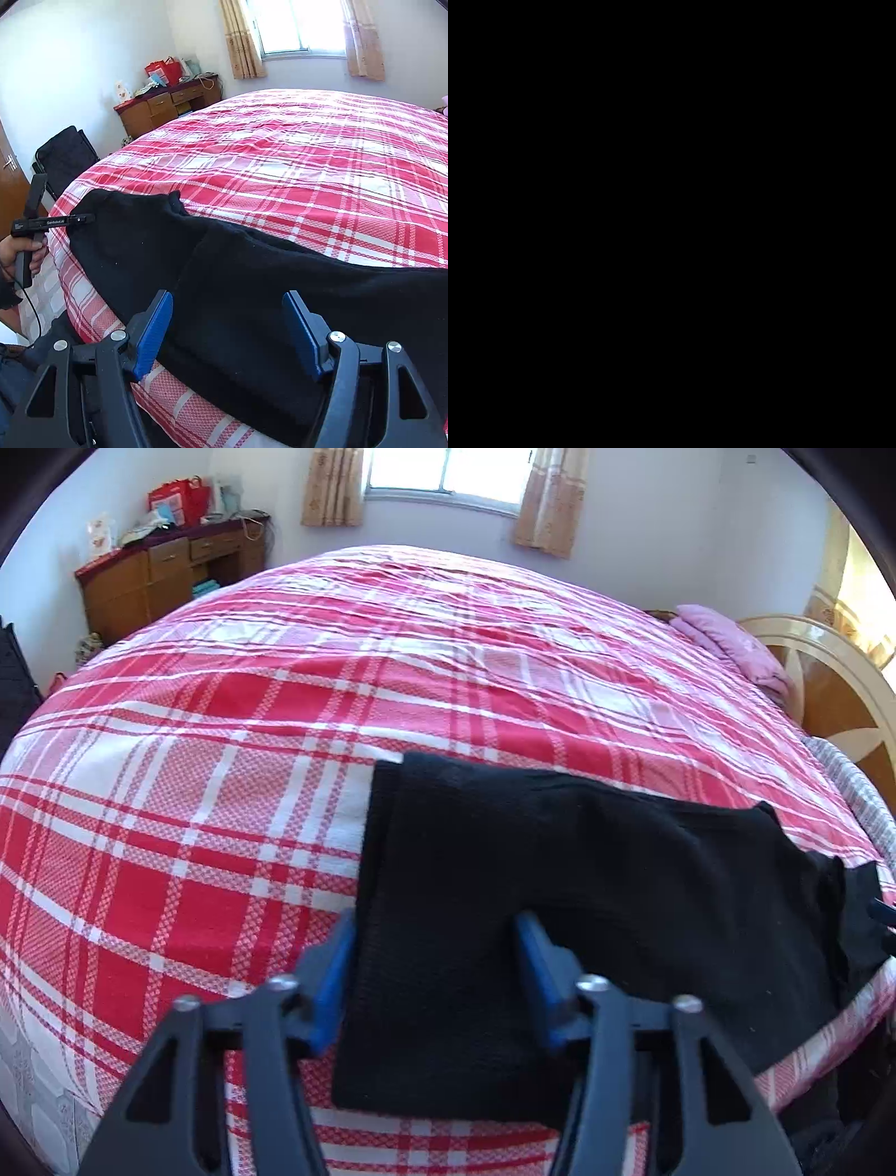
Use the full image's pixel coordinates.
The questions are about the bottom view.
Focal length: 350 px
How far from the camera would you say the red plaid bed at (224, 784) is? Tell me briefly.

0.125m from the camera.

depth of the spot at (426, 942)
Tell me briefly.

Roughly 0.099m from the viewpoint.

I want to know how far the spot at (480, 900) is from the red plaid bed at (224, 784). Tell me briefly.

Somewhere around 0.115m.

